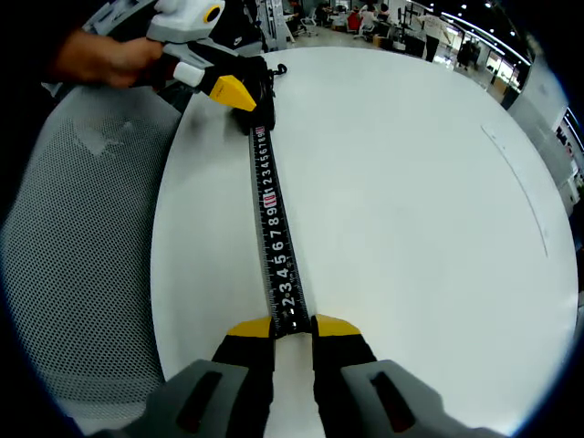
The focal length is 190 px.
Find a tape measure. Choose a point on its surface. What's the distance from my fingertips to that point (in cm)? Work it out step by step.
Where the fingertips would meet: at (301, 314), depth ≈ 12.5 cm
Tape measure: at (290, 318), depth ≈ 10.7 cm
Forward = object depth - fingertip depth = 10.7 - 12.5 = -1.8 cm
Right of the fingertips ≈ -0.7 cm
Down from the fingertips ≈ -0.6 cm
Distance = sqrt(forward^2 + right^2 + down^2) = sqrt((-1.8)^2 + (-0.7)^2 + (-0.6)^2) = 2.0 cm
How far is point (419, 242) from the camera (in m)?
0.143
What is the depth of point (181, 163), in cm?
20.4
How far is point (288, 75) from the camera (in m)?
0.286
